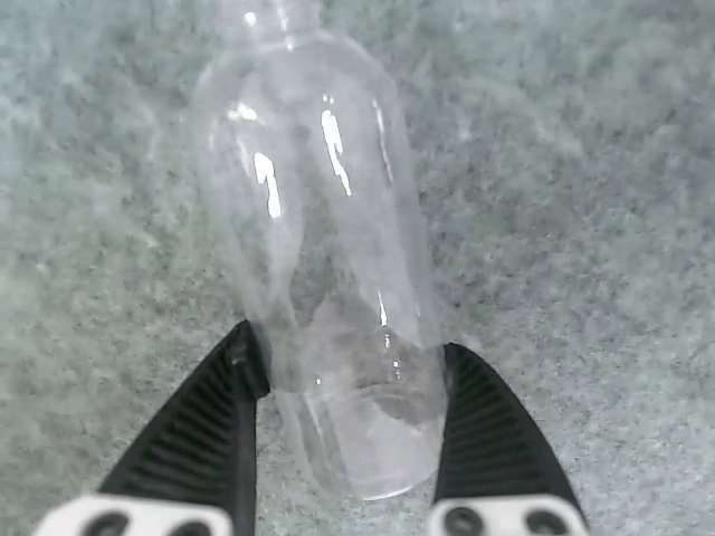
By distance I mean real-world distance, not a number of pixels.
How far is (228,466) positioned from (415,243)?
0.205 feet

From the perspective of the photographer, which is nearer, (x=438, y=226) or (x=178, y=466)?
(x=178, y=466)

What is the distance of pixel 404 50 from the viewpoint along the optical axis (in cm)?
10.9

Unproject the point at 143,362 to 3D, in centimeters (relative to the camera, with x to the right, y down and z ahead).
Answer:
(-6.2, 2.6, 14.1)

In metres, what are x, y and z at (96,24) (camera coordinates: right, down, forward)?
(-0.058, -0.052, 0.107)

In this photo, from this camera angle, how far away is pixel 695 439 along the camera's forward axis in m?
0.152

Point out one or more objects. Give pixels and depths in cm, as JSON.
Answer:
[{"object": "uncapped bottle", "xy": [317, 200], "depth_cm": 11.1}]

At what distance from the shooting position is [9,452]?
0.154 meters

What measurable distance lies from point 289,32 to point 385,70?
0.022 m

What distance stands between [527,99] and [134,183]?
0.093 meters

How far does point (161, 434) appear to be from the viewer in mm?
92

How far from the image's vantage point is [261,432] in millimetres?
142

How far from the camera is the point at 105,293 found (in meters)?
0.133

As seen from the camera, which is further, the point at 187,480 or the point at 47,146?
the point at 47,146

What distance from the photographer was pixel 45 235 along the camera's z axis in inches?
4.97

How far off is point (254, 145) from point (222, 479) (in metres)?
0.066

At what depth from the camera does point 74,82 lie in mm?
112
